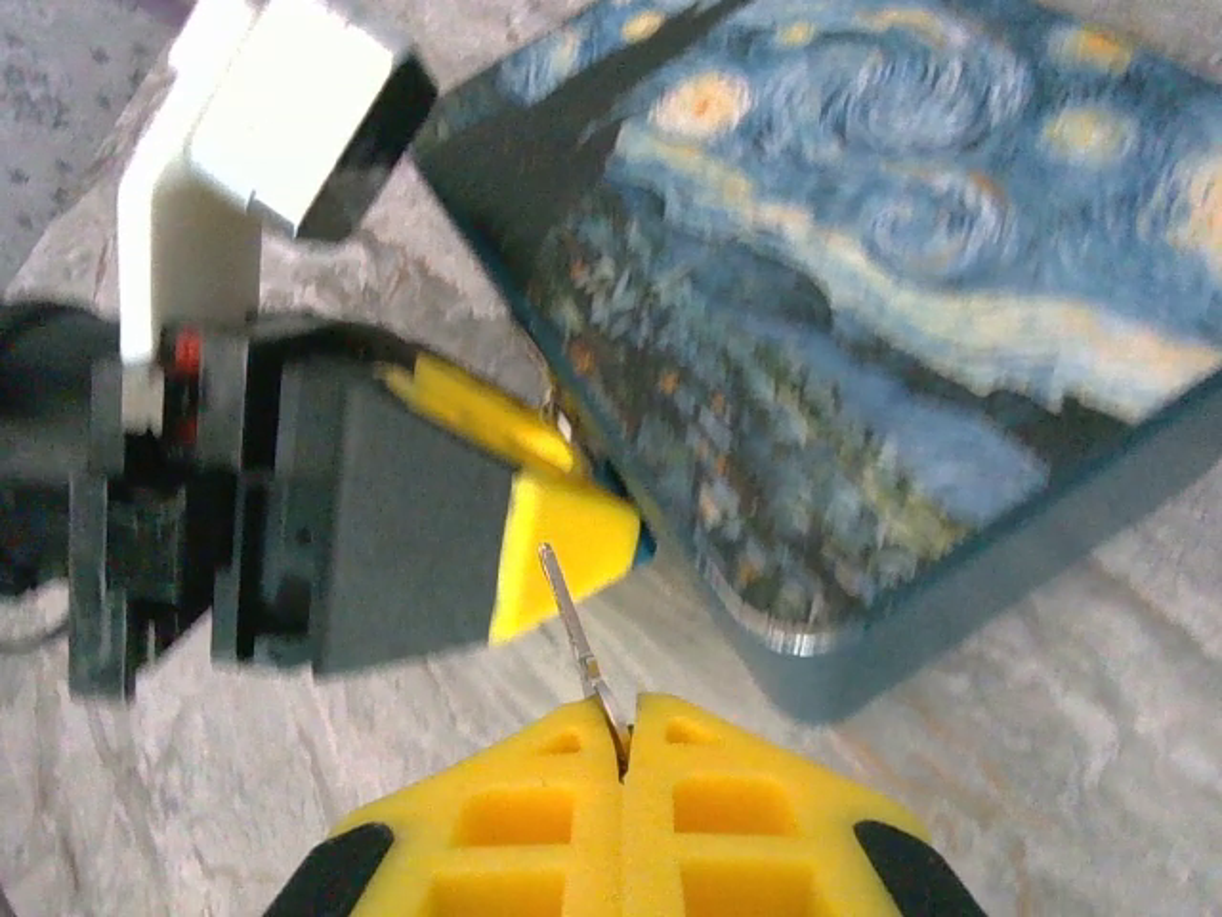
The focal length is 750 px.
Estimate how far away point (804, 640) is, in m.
0.120
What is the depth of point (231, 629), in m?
0.143
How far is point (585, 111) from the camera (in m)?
0.197
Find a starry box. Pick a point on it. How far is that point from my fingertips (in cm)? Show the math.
Where the fingertips would meet: pixel (621, 741), depth: about 9.3 cm
Starry box: pixel (860, 287), depth: about 14.7 cm
Forward = object depth - fingertip depth = 14.7 - 9.3 = 5.4 cm
Right of the fingertips: about 4.8 cm
Down from the fingertips: about -6.9 cm
Total distance = sqrt(forward^2 + right^2 + down^2) = sqrt(5.4^2 + 4.8^2 + (-6.9)^2) = 10.0 cm
